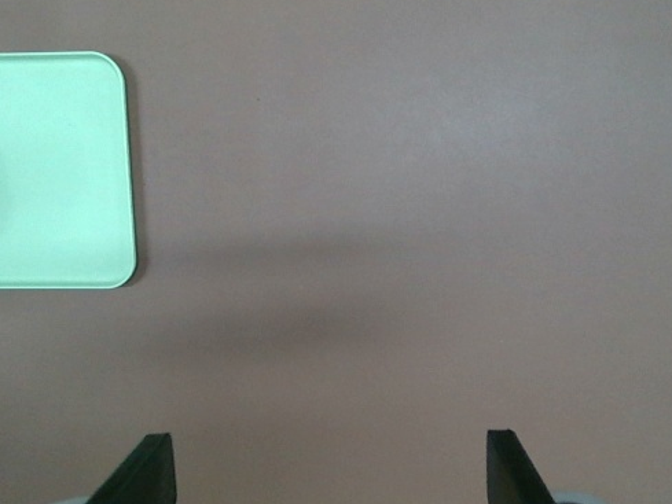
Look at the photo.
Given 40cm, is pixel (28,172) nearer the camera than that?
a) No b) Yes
a
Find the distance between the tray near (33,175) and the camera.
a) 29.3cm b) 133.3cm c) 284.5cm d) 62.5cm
d
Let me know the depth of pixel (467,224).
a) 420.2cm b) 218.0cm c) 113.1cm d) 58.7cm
d
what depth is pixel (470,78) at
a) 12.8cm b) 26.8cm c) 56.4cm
c
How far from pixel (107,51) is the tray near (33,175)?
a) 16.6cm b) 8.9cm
a
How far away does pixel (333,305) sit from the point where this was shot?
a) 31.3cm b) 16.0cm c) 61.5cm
c
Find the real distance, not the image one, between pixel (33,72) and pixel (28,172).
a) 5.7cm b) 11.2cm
b
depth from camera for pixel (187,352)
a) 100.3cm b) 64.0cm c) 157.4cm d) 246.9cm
b
